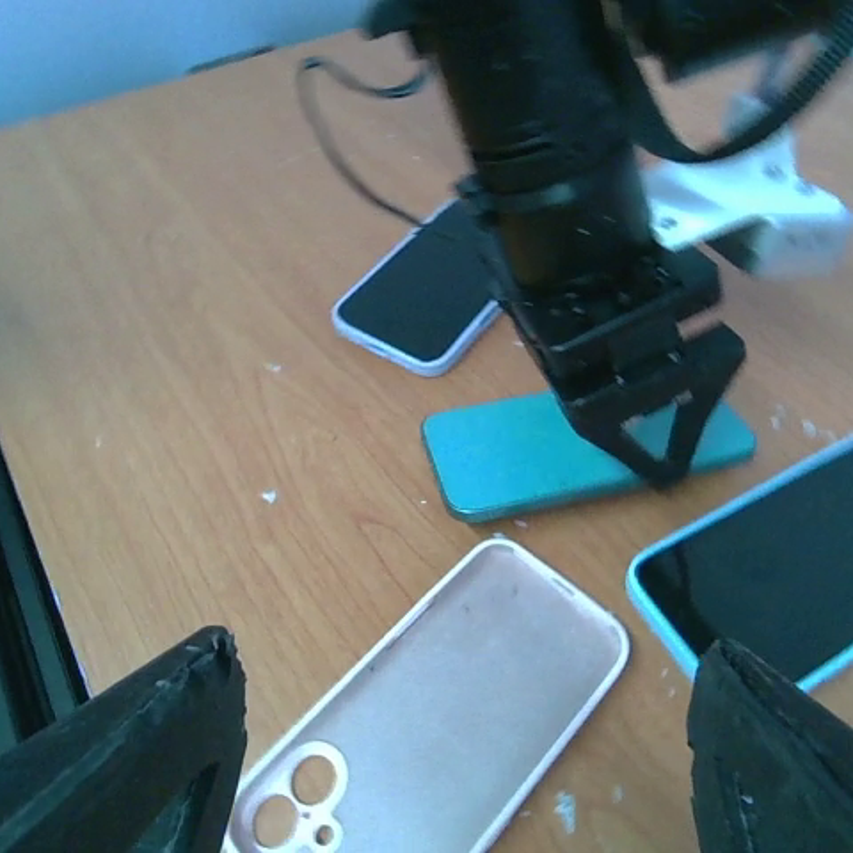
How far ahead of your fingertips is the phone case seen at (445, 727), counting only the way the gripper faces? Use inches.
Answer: ~4.1 inches
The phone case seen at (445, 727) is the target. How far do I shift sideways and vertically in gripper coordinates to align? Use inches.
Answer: left 0.4 inches, down 5.7 inches
